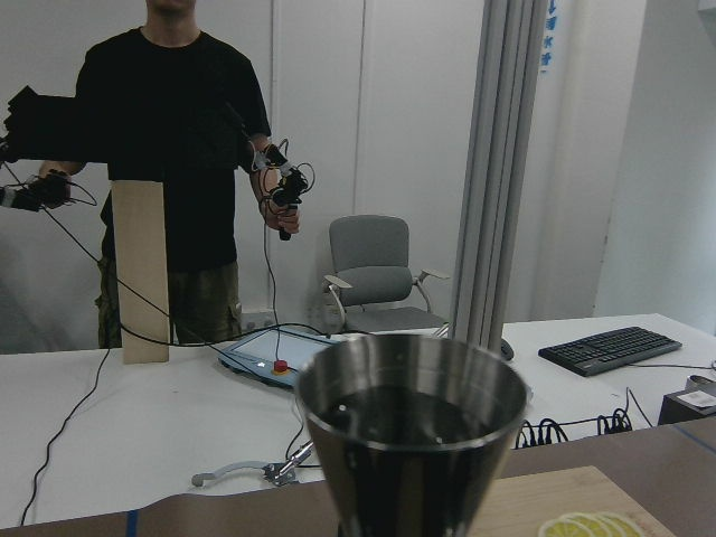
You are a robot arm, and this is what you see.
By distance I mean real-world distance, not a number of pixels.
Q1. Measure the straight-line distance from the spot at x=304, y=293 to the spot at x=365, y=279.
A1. Close to 0.36 m.

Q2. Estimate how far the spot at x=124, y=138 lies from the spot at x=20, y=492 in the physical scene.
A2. Roughly 0.63 m in a straight line.

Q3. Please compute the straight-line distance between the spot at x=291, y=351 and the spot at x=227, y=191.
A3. Around 0.55 m.

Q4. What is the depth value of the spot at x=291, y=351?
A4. 1.17 m or so.

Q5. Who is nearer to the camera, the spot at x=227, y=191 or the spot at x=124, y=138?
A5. It looks like the spot at x=124, y=138 is nearer.

